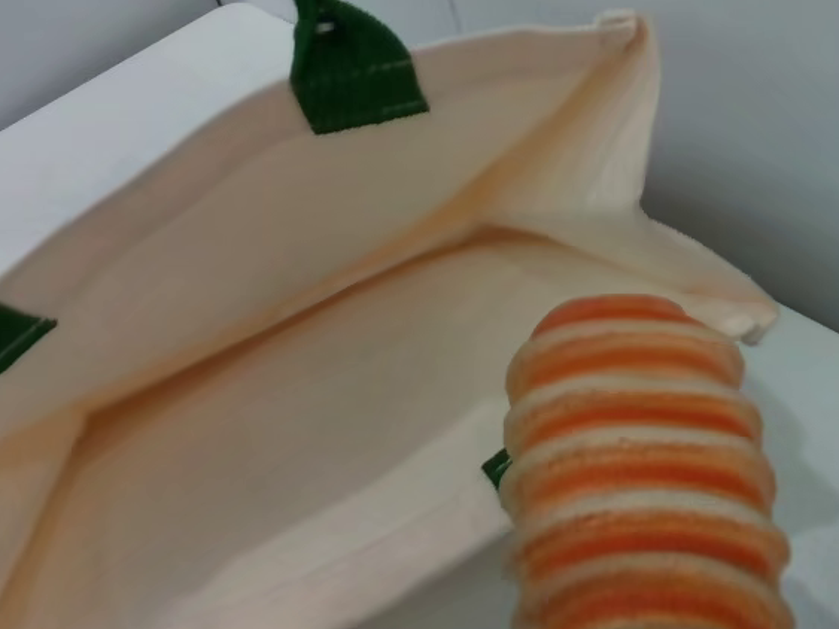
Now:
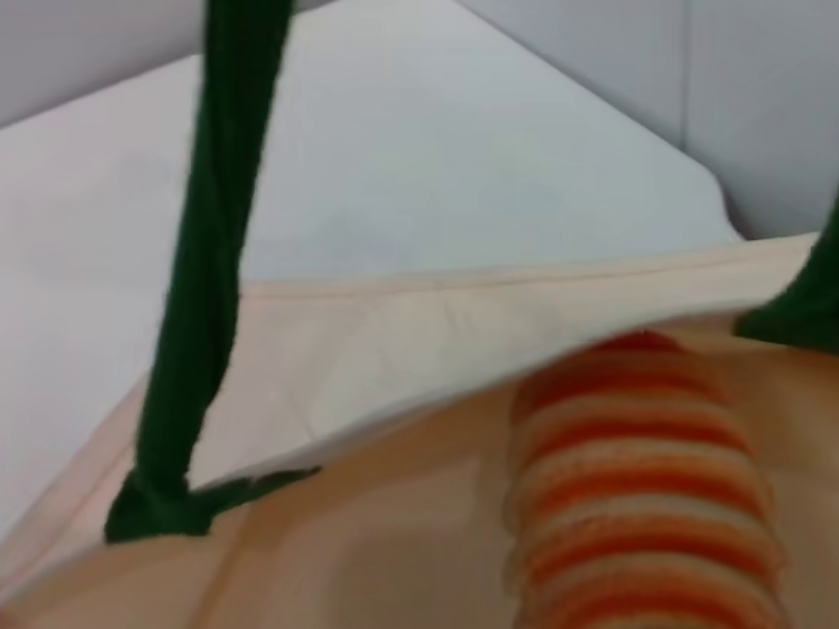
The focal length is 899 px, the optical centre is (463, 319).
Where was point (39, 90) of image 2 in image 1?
out of view
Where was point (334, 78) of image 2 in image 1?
[181, 107]
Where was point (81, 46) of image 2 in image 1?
out of view
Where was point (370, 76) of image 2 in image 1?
[213, 100]
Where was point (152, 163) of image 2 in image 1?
[25, 209]
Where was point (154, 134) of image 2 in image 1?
[23, 184]
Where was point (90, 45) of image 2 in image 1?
out of view
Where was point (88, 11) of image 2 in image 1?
out of view
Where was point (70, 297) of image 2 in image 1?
out of view
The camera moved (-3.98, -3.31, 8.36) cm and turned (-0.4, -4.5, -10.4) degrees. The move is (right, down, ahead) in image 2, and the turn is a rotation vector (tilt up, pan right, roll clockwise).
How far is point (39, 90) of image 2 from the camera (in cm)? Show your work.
Same point in image 1: out of view, so can't triangulate
Depth by eye ~ 69.4 cm
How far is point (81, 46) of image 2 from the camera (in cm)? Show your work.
Same point in image 1: out of view, so can't triangulate
Depth by eye ~ 69.2 cm
